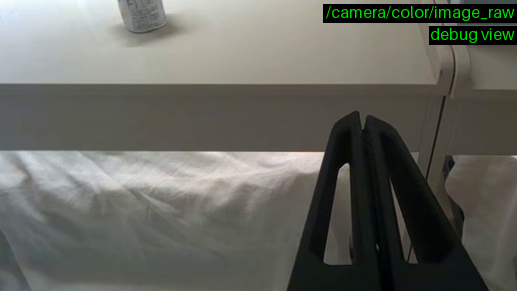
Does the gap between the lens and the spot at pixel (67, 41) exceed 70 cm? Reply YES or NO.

NO

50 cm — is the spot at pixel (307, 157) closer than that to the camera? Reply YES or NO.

NO

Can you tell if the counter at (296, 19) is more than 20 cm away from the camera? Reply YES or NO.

YES

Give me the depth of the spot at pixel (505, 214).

approx. 72.0 cm

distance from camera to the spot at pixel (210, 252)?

approx. 81.6 cm

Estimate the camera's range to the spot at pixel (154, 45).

approx. 53.5 cm

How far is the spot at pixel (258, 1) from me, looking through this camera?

approx. 59.8 cm

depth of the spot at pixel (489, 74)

approx. 44.1 cm

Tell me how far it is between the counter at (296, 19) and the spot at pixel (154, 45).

approx. 16.9 cm

